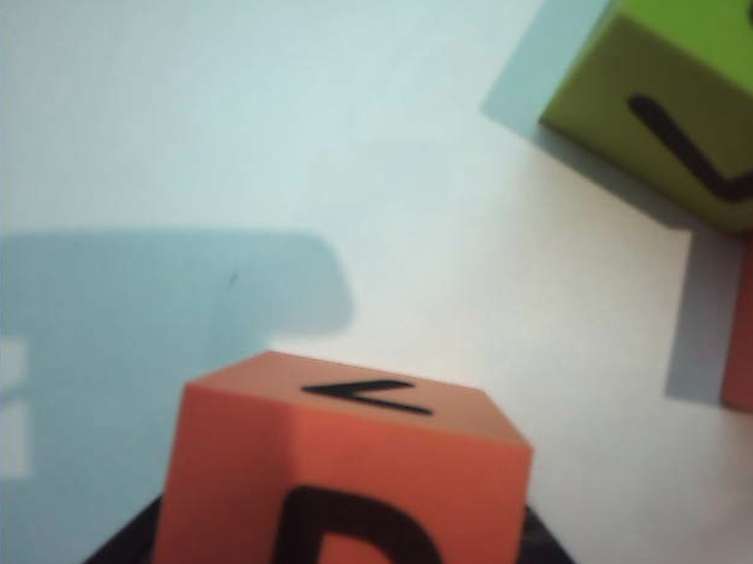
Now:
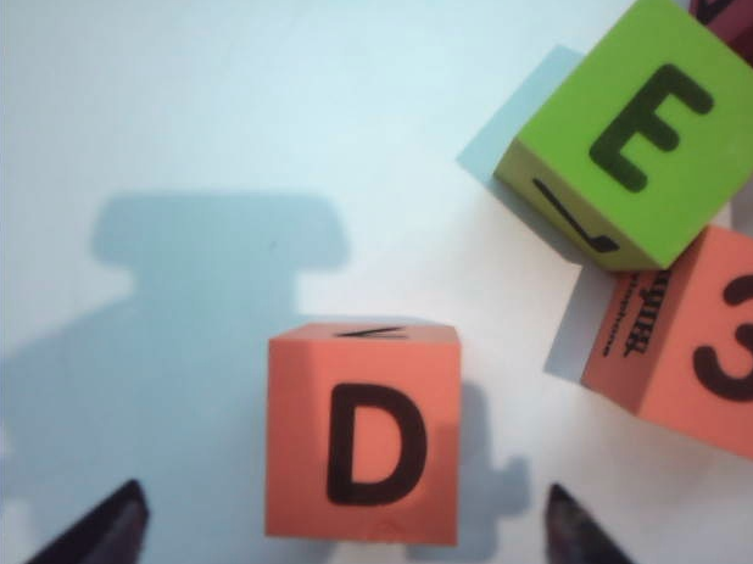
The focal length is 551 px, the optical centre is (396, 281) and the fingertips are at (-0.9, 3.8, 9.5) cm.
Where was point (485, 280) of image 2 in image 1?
[555, 277]
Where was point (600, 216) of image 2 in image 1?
out of view
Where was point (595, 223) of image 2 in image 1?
out of view
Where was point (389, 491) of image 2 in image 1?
out of view
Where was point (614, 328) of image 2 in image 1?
out of view
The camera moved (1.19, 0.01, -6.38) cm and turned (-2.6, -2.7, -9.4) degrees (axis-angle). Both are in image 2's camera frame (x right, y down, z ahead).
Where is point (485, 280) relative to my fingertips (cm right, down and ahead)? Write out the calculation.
Match in image 1: (555, 277)
Lens distortion: small
Corrected for the turn = (555, 277) rotated by (2.6, 2.7, 9.4) degrees = (584, 280)
Shift in x = 584 - 485 = 99 px
Pixels from centre = 584 - 396 = 188 px
Depth = (focal length * move right - pixels from centre * move ahead) / shift = (551 * 1.19 - 188 * (-6.38)) / 99 = (655.69 - (-1199.44)) / 99 = 1855.13 / 99 = 18.7 cm
Right of the camera = (x - centre x) * depth / focal length = (485 - 396) * 18.7 / 551 = 3.0 cm
Down from the camera = (y - centre y) * depth / focal length = (280 - 281) * 18.7 / 551 = 0.0 cm
From the fingertips = (right, down, depth) - fingertips = (3.0, 0.0, 18.7) - (-0.9, 3.8, 9.5) = (3.9, -3.8, 9.2) cm
Would closing now pinch that exact spot? no
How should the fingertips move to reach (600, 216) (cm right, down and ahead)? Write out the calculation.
Match in image 1: out of view, so can't triangulate
Depth: about 14.2 cm
Right of the camera = (x - centre x) * depth / focal length = (600 - 396) * 14.2 / 551 = 5.3 cm
Down from the camera = (y - centre y) * depth / focal length = (216 - 281) * 14.2 / 551 = -1.7 cm
From the fingertips = (right, down, depth) - fingertips = (5.3, -1.7, 14.2) - (-0.9, 3.8, 9.5) = (6.2, -5.5, 4.7) cm
Would closing now pinch that exact spot? no
